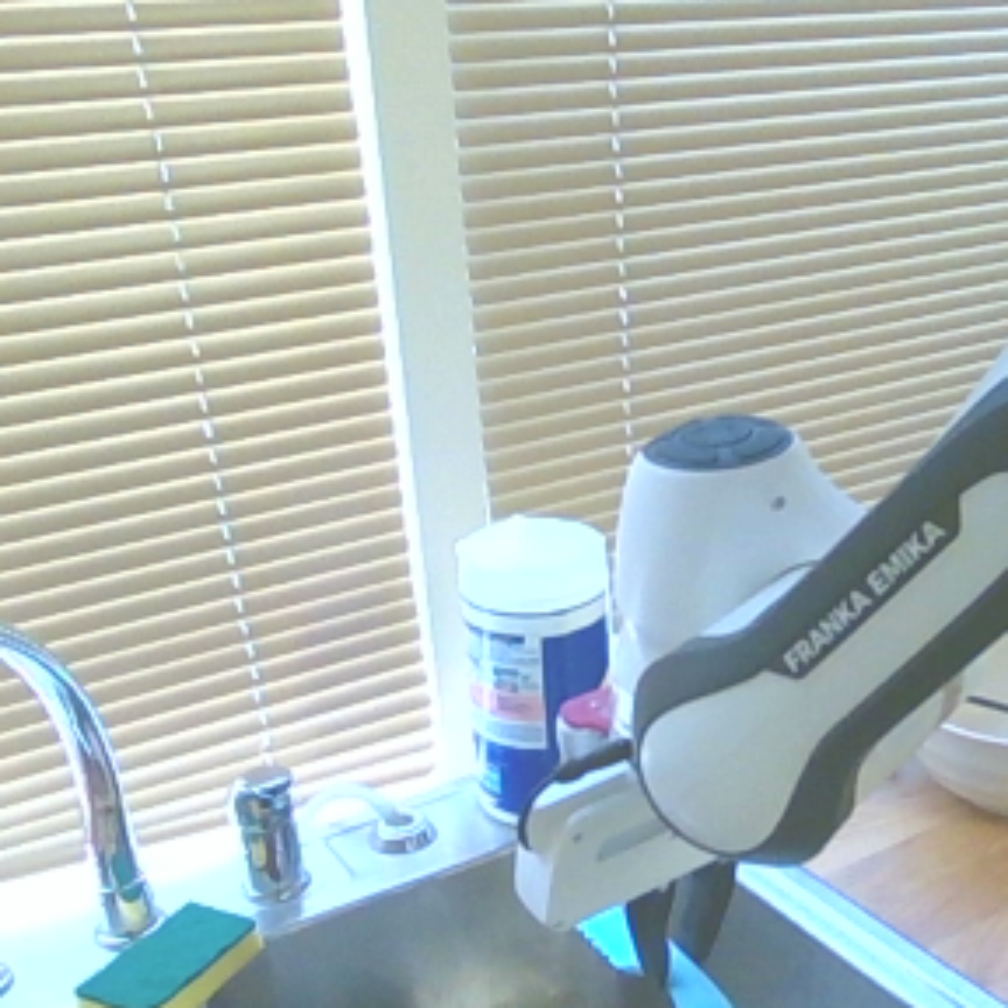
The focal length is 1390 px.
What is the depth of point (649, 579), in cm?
63.6
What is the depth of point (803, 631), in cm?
50.4
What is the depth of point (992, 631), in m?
0.467
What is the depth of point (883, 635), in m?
0.487
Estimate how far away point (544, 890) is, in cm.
70.0
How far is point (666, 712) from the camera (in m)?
0.552
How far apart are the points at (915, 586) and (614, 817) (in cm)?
26.6
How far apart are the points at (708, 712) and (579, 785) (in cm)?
17.0
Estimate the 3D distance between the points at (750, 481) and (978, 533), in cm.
16.3
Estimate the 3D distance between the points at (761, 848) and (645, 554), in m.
0.153
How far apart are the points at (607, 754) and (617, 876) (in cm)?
7.2
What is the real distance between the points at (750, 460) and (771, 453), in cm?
1.2
